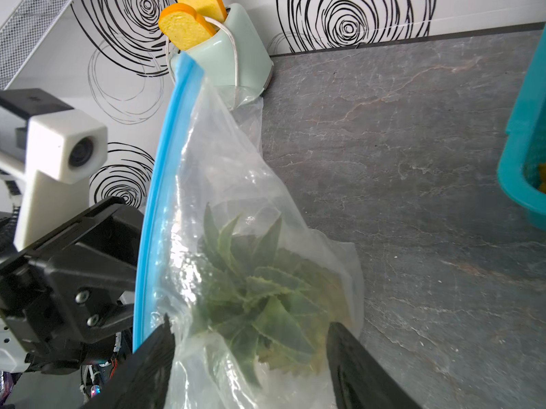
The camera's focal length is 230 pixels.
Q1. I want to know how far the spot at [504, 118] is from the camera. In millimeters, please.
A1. 317 mm

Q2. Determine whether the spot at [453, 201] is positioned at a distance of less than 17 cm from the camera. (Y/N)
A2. N

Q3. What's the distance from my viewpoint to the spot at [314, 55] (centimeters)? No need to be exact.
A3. 54 cm

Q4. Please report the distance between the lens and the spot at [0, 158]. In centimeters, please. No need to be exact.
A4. 11 cm

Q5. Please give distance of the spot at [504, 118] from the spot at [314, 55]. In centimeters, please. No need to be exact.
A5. 37 cm

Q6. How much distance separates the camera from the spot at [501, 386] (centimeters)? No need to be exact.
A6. 23 cm

